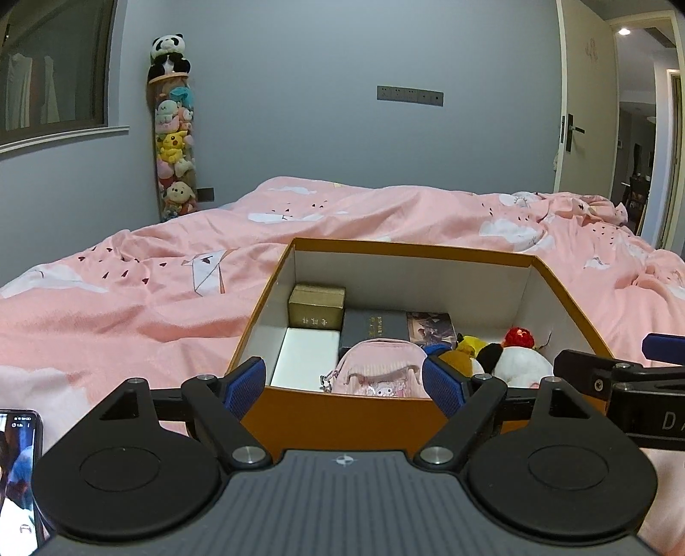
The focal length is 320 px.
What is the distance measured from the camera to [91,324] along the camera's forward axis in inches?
9.68

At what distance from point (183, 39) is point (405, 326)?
7.596ft

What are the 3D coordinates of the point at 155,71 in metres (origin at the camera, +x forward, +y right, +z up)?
(1.397, -1.175, 1.338)

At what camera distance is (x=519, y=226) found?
70.6 cm

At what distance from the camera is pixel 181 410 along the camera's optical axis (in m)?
0.087

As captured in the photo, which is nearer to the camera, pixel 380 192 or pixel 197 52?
pixel 380 192

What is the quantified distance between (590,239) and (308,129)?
167.2 cm

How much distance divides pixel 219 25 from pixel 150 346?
2.203m

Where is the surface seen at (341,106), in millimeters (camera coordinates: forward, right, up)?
(1765, -13, 1111)

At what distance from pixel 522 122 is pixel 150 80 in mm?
2421

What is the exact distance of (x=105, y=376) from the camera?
18.4 cm

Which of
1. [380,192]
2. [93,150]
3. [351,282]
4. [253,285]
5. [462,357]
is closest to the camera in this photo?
[462,357]

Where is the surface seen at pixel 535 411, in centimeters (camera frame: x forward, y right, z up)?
(7.0, 5.1, -3.4)

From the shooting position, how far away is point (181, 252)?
19.46 inches

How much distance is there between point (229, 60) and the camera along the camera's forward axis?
157.3 cm

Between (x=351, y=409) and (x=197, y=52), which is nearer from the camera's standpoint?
(x=351, y=409)

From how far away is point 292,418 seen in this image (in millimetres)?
189

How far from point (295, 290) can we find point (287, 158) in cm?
177.0

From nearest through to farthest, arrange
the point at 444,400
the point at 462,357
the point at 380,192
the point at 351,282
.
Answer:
the point at 444,400, the point at 462,357, the point at 351,282, the point at 380,192

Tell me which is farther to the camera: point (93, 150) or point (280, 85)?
point (280, 85)

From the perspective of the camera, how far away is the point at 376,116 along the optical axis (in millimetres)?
1793

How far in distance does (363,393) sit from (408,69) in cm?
204.0

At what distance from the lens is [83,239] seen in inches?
45.64
